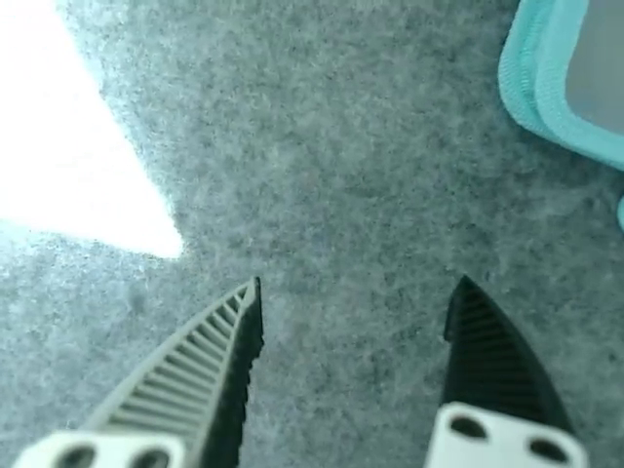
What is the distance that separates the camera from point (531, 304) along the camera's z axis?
0.166 m

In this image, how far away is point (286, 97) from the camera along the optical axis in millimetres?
155

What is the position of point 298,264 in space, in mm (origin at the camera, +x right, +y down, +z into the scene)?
(-5, 10, 162)

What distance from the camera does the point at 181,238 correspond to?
16.1 centimetres

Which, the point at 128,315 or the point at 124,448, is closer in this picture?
the point at 124,448

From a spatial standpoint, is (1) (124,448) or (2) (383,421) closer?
(1) (124,448)

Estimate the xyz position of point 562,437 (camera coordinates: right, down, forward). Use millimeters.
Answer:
(41, 32, 72)

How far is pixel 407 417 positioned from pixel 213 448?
0.372 ft

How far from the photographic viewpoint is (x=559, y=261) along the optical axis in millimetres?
163

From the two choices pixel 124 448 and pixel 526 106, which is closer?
pixel 124 448

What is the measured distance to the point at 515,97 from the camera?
148 millimetres

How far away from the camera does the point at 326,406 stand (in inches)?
6.72

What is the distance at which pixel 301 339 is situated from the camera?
0.166m

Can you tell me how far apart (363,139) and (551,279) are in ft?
0.286

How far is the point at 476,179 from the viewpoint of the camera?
0.158m

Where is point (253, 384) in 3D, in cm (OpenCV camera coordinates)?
(-2.2, 5.6, 16.9)

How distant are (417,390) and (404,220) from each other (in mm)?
66

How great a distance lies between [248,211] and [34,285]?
0.084 metres

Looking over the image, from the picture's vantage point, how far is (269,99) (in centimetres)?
15.5

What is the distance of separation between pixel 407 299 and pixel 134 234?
0.103 metres

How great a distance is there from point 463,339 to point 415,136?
80 mm
